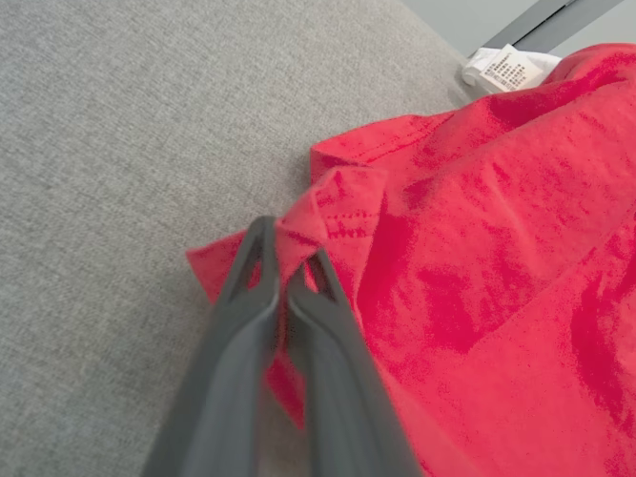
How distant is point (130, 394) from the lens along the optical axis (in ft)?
0.40

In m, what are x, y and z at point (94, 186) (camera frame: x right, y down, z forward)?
(-0.067, -0.016, 0.133)

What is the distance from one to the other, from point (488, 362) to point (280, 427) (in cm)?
10.0

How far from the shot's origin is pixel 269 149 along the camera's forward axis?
0.18 m

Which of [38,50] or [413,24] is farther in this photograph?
[413,24]

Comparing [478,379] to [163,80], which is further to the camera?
[478,379]

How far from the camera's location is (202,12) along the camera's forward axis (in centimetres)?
18.9

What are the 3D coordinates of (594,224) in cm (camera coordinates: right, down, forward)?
(11.2, -0.6, 20.0)

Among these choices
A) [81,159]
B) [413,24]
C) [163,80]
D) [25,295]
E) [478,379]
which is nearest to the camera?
[25,295]

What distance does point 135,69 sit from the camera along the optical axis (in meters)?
0.16

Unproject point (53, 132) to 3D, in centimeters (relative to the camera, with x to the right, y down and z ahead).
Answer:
(-8.0, -3.2, 13.1)

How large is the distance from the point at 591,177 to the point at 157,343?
18.0cm

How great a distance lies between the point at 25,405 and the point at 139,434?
29 millimetres

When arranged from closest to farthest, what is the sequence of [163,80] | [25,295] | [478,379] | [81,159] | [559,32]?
1. [25,295]
2. [81,159]
3. [163,80]
4. [478,379]
5. [559,32]

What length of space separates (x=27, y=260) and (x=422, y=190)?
13.8cm

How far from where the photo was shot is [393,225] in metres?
0.17

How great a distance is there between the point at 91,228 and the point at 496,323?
0.15m

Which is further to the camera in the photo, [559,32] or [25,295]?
[559,32]

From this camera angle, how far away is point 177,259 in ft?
0.46

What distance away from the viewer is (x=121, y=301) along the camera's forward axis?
0.417 ft

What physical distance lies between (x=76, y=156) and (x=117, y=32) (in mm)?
57

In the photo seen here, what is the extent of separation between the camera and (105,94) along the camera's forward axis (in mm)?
146

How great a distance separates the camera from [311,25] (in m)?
0.24
